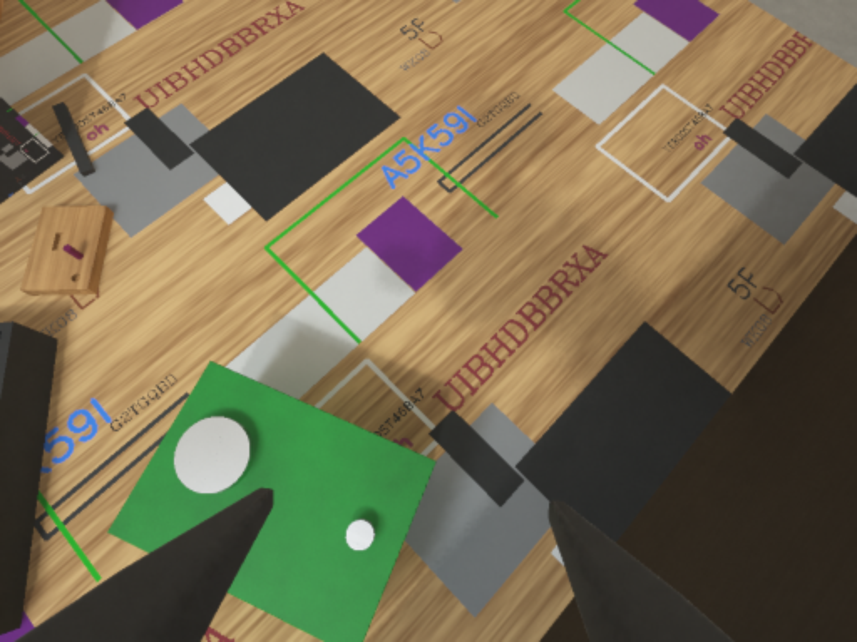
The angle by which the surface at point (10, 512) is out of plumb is 0°.
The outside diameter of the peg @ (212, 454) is 1.5 in.
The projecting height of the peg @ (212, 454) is 0.3 in.
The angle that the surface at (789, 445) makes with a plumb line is 0°.
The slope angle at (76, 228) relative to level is 0°.
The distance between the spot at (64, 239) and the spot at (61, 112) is 5.1 in.
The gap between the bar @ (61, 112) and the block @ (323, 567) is 9.2 in.
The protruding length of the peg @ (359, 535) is 0.3 in.
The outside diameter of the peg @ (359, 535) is 0.5 in.
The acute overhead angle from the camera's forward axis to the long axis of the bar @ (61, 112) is 35°.
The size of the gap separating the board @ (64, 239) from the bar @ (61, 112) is 1.3 in.
